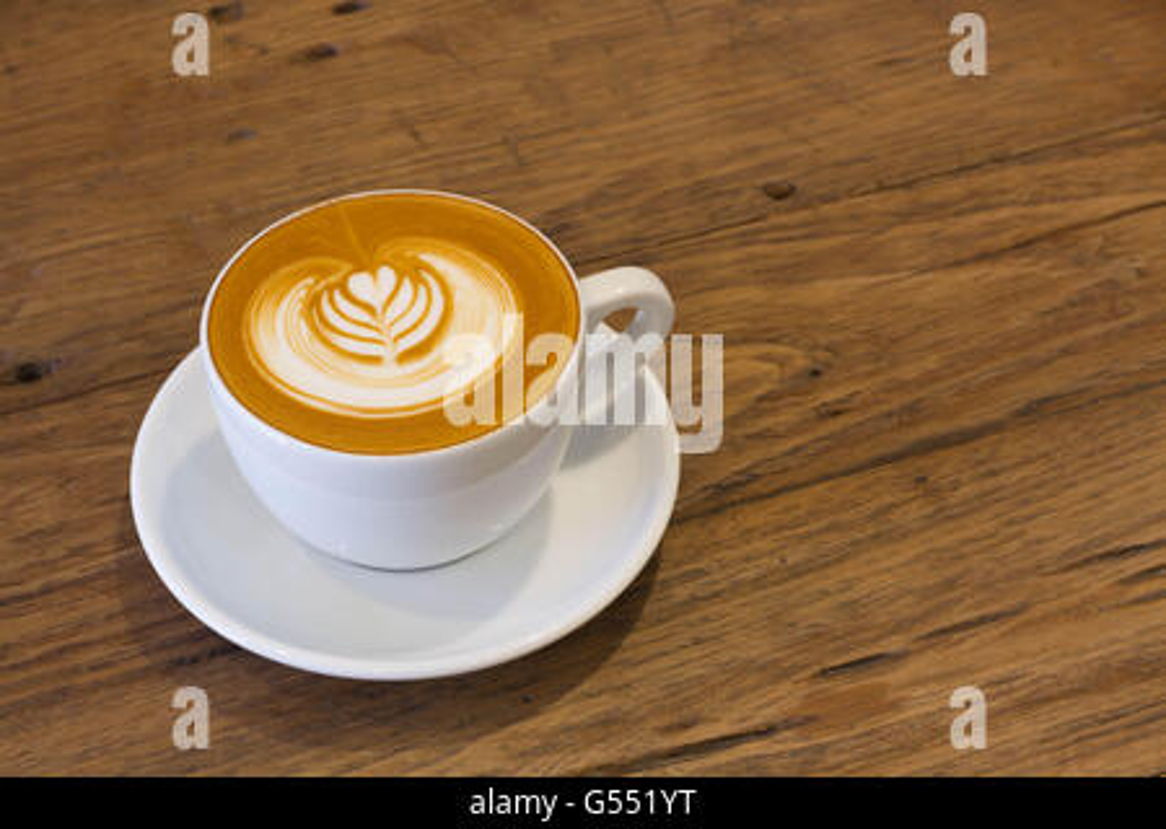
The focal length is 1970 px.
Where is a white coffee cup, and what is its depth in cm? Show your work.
Position in the image: (423, 480)
Opposite edges: (278, 516), (667, 330)
Size in pixels = √((667 - 278)² + (516 - 330)²) = 431 px
True size ≈ 11.5 cm
Distance from the camera = focal length × true size / size in pixels = 1970 × 11.5 / 431 = 52.6 cm
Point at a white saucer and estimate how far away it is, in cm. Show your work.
Position in the image: (379, 602)
Opposite edges: (146, 550), (649, 555)
Size in pixels = √((649 - 146)² + (555 - 550)²) = 503 px
True size ≈ 14.3 cm
Distance from the camera = focal length × true size / size in pixels = 1970 × 14.3 / 503 = 56.0 cm
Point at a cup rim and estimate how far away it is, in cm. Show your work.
Position in the image: (405, 454)
Opposite edges: (200, 340), (581, 338)
Size in pixels = √((581 - 200)² + (340 - 338)²) = 381 px
True size ≈ 9.8 cm
Distance from the camera = focal length × true size / size in pixels = 1970 × 9.8 / 381 = 50.7 cm
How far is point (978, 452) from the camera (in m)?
0.607
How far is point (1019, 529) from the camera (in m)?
0.587
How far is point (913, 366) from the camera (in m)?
0.635
